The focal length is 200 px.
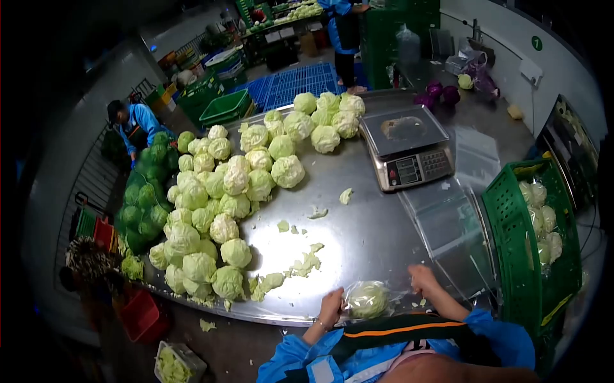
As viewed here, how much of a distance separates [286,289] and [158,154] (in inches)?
47.96

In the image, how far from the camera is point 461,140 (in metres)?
0.752

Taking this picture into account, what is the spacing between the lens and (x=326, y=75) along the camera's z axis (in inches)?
117.22

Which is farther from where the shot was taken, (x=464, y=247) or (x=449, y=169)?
(x=449, y=169)

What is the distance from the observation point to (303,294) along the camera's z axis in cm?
61.1

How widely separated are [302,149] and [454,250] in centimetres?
86.1

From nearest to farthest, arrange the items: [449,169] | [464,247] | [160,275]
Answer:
1. [464,247]
2. [449,169]
3. [160,275]

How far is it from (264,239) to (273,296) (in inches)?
9.40

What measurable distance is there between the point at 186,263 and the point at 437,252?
2.936 ft

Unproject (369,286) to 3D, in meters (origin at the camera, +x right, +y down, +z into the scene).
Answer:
(0.158, 0.287, 0.492)

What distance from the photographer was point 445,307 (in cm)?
31.4

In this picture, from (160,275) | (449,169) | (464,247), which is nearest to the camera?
(464,247)

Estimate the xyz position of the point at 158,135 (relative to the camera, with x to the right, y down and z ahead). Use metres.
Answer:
(-1.207, -0.390, 1.139)

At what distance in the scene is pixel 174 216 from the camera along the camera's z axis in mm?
664

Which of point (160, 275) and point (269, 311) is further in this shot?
point (160, 275)

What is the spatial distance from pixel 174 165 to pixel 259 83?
2.826 meters

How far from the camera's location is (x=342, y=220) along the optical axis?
2.370 feet

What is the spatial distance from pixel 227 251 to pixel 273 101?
2.747 m

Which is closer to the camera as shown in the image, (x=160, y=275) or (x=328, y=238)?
(x=328, y=238)

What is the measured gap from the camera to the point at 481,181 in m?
0.634

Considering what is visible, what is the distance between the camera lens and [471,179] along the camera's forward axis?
652 millimetres

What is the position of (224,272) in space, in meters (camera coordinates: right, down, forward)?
(-0.317, 0.312, 0.601)

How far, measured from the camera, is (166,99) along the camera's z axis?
5.265 m
